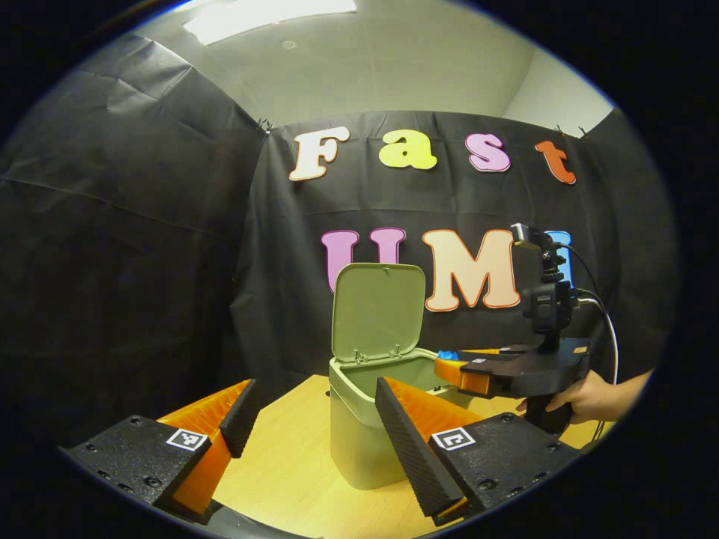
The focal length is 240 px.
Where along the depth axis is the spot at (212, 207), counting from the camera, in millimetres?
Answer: It's roughly 657 mm from the lens.
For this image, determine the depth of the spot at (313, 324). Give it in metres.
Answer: Its depth is about 0.886 m.
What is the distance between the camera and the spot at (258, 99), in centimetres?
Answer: The camera is 153.6 cm from the spot at (258, 99).
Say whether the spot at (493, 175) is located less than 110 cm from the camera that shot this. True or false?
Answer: True
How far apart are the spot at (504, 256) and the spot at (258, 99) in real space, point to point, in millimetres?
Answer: approx 2361 mm
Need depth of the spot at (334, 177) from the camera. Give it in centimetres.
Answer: I'd estimate 88.3 cm.
